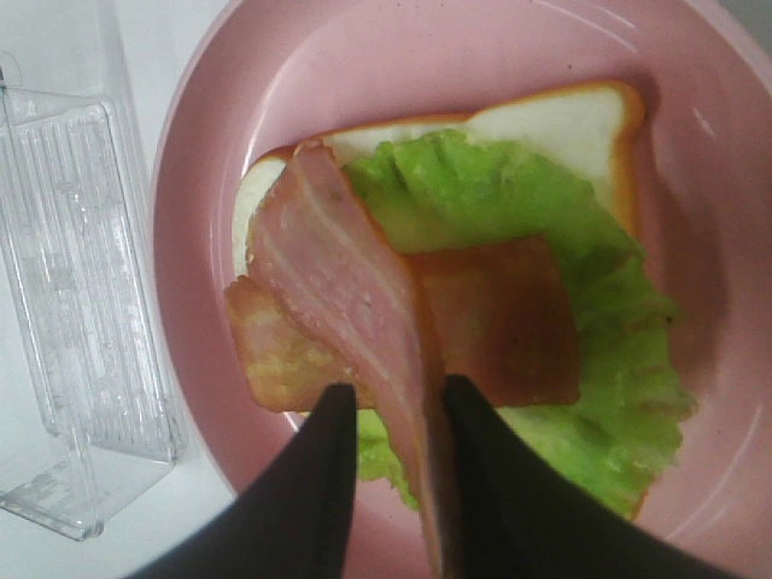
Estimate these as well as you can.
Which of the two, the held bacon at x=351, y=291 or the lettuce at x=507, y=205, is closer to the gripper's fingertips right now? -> the held bacon
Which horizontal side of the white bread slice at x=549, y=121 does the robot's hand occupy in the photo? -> left
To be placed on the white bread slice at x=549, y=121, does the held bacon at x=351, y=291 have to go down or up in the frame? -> up
